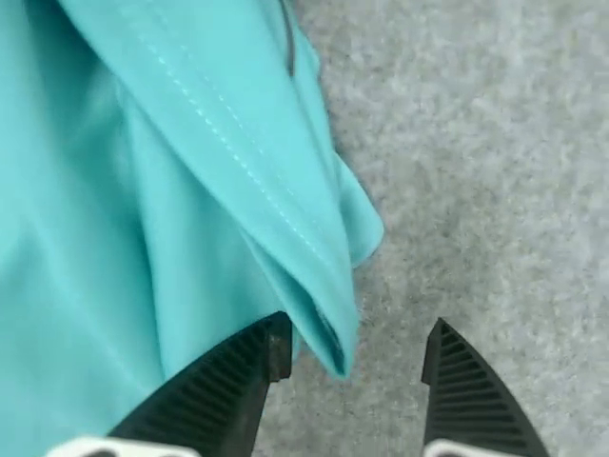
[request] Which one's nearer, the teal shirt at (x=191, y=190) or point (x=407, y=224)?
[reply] teal shirt at (x=191, y=190)
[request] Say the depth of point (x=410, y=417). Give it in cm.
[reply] 20.5
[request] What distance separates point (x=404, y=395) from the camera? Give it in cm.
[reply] 19.9
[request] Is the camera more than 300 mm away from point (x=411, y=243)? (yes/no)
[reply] no
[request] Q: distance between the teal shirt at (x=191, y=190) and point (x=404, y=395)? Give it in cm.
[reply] 14.0
